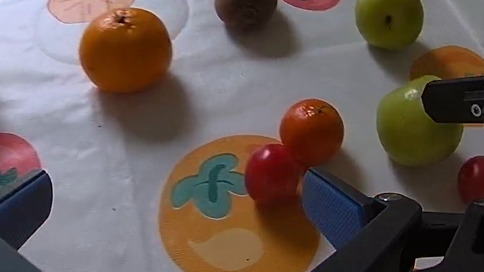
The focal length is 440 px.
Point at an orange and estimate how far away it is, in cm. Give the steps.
Location: (125, 49)
Opposite edges: (79, 50), (171, 50)
Size in pixels = 171 - 79 = 92 px
Physical size ≈ 6.0 cm
Depth = focal length × physical size / size in pixels = 440 × 6.0 / 92 = 28.7 cm
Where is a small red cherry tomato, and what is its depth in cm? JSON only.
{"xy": [481, 177], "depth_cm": 19.7}
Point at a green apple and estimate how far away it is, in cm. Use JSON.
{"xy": [413, 138], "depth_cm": 21.3}
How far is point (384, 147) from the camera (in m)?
0.230
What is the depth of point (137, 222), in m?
0.220
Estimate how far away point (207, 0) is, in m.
0.370
